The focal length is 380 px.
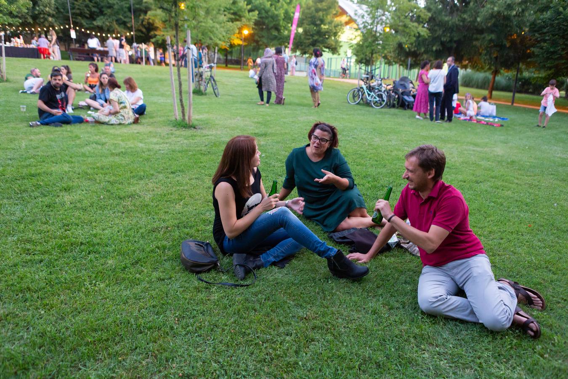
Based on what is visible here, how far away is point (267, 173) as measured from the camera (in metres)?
5.64

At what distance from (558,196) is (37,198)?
692 cm

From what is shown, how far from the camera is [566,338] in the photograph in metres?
2.51

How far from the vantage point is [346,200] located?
401 cm

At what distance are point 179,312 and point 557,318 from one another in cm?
272

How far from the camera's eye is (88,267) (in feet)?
10.3

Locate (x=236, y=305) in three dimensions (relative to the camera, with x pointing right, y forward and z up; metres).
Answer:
(-0.35, 2.75, -0.84)

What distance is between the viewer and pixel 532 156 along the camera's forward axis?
801 cm

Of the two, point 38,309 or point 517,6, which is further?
point 517,6

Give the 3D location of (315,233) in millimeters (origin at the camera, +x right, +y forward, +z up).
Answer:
(338, 4082, -479)

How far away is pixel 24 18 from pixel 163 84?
20407mm

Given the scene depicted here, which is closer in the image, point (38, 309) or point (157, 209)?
point (38, 309)

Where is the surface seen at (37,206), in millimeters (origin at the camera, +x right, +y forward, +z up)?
(-2692, 4125, -190)

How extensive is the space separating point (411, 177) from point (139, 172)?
4023mm

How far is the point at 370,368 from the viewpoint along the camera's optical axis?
2262mm

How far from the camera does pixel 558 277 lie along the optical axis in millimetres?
3307

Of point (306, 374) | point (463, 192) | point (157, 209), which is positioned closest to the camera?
point (306, 374)

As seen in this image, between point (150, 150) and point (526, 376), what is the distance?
6046 millimetres

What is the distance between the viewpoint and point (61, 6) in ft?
107

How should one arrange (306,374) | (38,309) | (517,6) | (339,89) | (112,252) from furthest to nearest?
(339,89), (517,6), (112,252), (38,309), (306,374)

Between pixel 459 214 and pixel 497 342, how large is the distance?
0.86m

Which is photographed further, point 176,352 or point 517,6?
point 517,6

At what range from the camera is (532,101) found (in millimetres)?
24594
